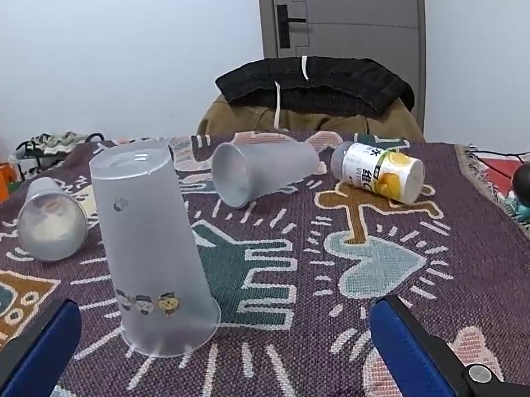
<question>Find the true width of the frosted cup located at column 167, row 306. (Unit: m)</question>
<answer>0.063m</answer>
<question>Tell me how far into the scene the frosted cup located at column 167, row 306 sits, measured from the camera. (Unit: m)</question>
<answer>0.236m</answer>
